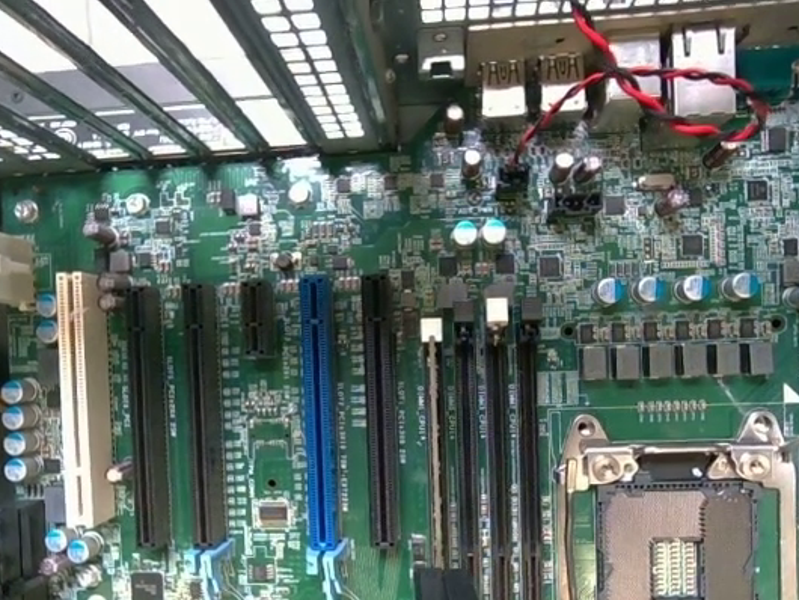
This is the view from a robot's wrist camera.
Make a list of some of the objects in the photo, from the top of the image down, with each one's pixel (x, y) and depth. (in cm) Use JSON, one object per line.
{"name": "cylindrical capacitor", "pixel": [472, 159], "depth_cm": 18.6}
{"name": "cylindrical capacitor", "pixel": [563, 163], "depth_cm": 18.4}
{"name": "cylindrical capacitor", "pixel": [671, 202], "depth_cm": 18.2}
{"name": "cylindrical capacitor", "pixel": [743, 285], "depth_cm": 18.4}
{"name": "cylindrical capacitor", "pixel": [694, 288], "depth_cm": 18.5}
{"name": "blue expansion slot", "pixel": [315, 291], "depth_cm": 19.7}
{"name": "cylindrical capacitor", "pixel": [606, 293], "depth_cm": 18.8}
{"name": "black expansion slot", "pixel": [199, 302], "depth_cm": 19.7}
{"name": "black expansion slot", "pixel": [379, 333], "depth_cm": 19.4}
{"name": "white PCI slot", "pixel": [83, 341], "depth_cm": 19.5}
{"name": "black expansion slot", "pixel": [146, 376], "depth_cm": 20.0}
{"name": "cylindrical capacitor", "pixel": [26, 389], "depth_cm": 20.6}
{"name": "cylindrical capacitor", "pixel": [24, 416], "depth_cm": 20.4}
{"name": "cylindrical capacitor", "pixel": [18, 443], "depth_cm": 20.4}
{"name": "cylindrical capacitor", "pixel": [18, 469], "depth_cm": 20.4}
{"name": "cylindrical capacitor", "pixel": [86, 547], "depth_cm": 20.4}

